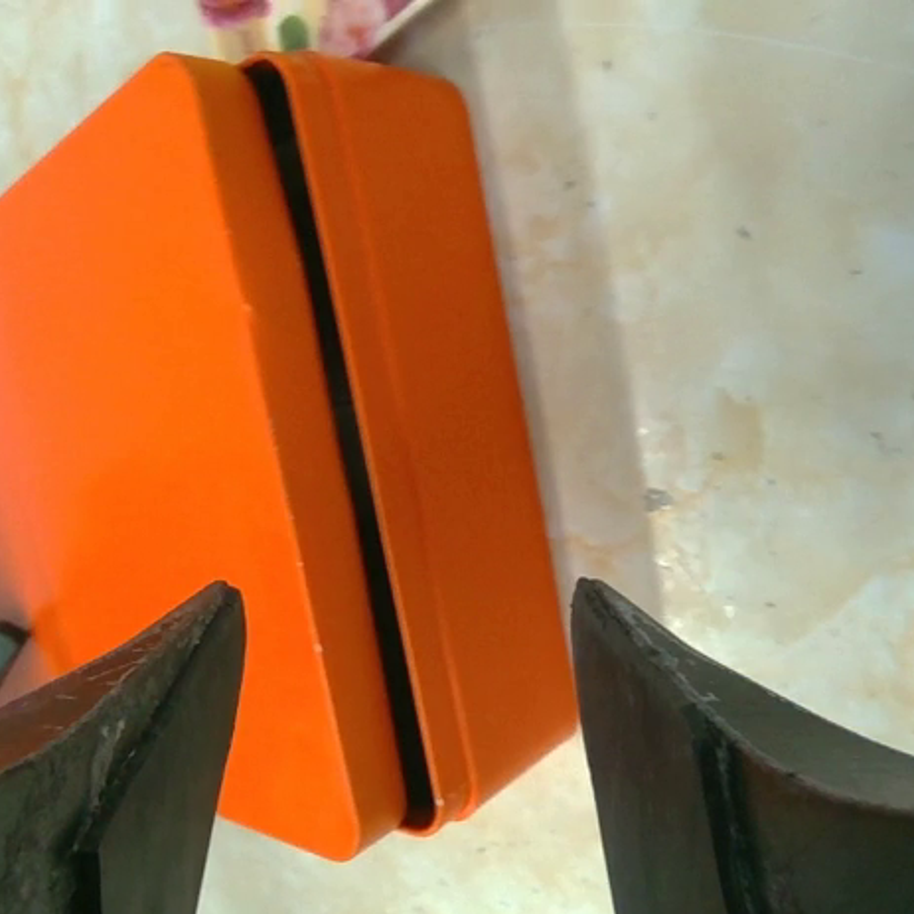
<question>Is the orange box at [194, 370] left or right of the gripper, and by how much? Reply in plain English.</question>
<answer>The lateral offset of the orange box at [194, 370] from the gripper fingertips is 5.4 centimetres left.</answer>
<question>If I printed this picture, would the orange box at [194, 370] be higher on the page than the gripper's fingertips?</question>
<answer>Yes.</answer>
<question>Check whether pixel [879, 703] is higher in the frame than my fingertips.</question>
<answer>No.</answer>
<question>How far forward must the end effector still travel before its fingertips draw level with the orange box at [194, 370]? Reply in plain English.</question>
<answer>For the fingertips to be even with the orange box at [194, 370], the arm must advance 7.6 centimetres.</answer>
